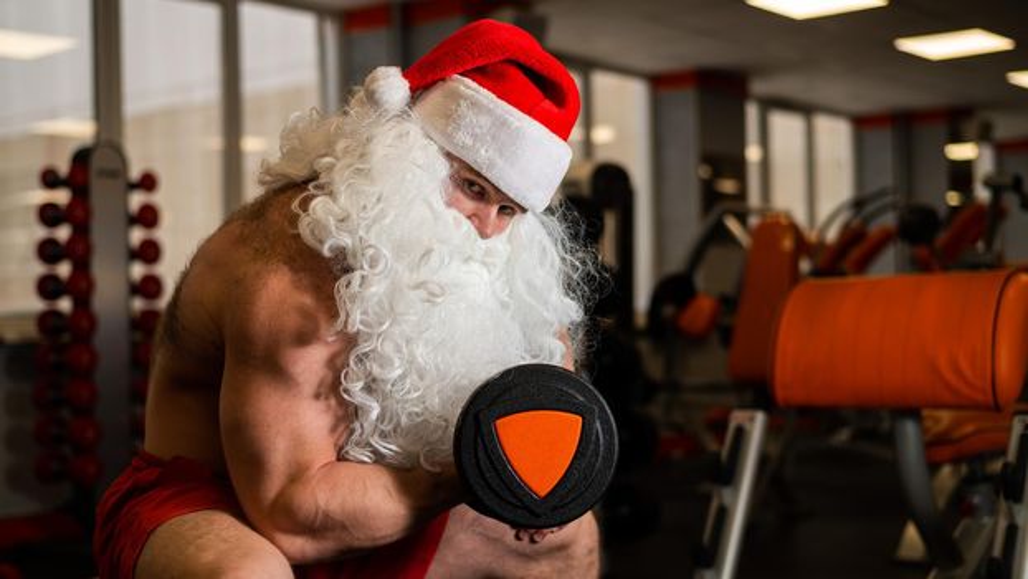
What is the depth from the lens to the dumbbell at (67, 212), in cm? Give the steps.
Edges: (37, 215), (89, 210)
True size across the view ~ 16.9 cm
Size in pixels = sqrt((89 - 37)**2 + (215 - 210)**2) = 52 px
Focal length ~ 1160 px
Depth = focal length * true size / size in pixels = 1160 * 16.9 / 52 = 377.0 cm
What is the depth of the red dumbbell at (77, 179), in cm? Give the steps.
Edges: (77, 162), (77, 195)
True size across the view ~ 10.7 cm
Size in pixels = 195 - 162 = 33 px
Depth = focal length * true size / size in pixels = 1160 * 10.7 / 33 = 376.1 cm
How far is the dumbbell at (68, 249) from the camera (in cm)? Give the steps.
Edges: (36, 253), (90, 246)
True size across the view ~ 17.8 cm
Size in pixels = sqrt((90 - 36)**2 + (253 - 246)**2) = 54 px
Depth = focal length * true size / size in pixels = 1160 * 17.8 / 54 = 382.4 cm
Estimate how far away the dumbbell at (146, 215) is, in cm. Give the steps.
Edges: (128, 215), (159, 215)
True size across the view ~ 10.7 cm
Size in pixels = 159 - 128 = 31 px
Depth = focal length * true size / size in pixels = 1160 * 10.7 / 31 = 400.4 cm
